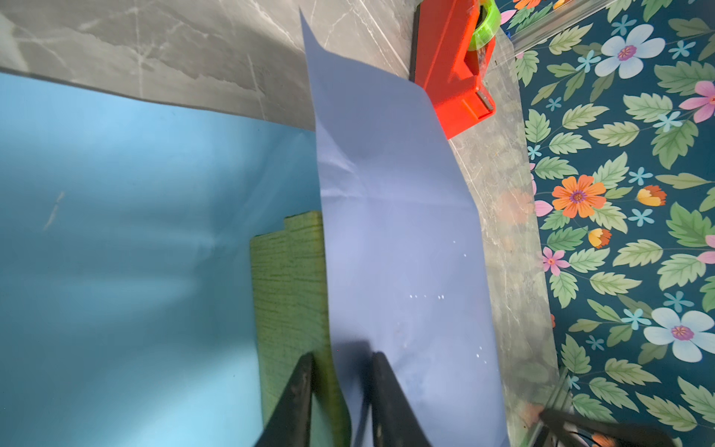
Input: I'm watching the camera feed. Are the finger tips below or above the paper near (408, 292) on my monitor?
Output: Below.
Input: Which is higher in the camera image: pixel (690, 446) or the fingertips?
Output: The fingertips.
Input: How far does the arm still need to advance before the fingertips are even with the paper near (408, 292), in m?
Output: Approx. 0.023 m.
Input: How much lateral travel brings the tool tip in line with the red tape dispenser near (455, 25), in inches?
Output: Right 4.5 in.
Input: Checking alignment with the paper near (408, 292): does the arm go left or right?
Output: Right.
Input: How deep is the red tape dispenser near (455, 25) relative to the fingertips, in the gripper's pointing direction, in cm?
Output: Approx. 24.0 cm.
